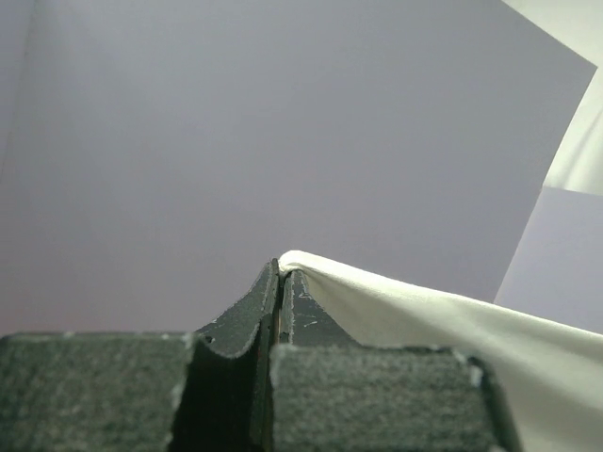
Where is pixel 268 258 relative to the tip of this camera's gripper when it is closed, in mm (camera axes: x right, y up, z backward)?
(-66, -50, -680)

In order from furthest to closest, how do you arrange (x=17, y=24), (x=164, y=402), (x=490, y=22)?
(x=490, y=22), (x=17, y=24), (x=164, y=402)

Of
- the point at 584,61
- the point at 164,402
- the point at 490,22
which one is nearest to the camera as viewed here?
the point at 164,402

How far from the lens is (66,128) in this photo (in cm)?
66.1

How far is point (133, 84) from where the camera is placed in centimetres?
67.1

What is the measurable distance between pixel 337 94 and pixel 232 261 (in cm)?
42.3

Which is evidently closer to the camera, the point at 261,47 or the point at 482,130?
the point at 261,47

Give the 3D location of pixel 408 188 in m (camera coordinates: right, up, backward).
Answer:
(0.259, 0.095, -0.883)

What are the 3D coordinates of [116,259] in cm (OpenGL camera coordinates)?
(-37.0, -6.3, -73.9)

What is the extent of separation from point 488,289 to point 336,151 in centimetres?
61.4

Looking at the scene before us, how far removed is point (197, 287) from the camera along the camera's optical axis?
80.0 centimetres

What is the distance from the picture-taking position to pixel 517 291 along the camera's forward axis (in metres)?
1.020

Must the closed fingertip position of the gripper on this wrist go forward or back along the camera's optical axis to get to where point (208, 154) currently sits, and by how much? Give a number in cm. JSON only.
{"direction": "forward", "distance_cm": 59.0}

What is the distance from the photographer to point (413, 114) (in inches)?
32.90

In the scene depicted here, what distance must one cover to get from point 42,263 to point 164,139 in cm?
33.4

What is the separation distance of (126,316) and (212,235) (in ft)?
0.813

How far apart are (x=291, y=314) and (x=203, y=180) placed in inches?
27.36

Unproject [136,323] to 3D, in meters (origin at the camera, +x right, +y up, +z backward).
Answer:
(-0.349, -0.202, -0.780)

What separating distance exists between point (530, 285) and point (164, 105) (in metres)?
1.014

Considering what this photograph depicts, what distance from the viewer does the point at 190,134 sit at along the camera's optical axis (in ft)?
2.361

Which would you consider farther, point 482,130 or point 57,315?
point 482,130

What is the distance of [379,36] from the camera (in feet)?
2.516

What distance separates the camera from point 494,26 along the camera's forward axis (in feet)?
2.745

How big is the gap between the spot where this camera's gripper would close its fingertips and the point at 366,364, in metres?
0.118

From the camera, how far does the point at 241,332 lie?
0.262ft

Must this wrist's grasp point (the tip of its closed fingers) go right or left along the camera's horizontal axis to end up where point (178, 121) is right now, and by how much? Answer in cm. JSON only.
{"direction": "left", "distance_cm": 22.8}
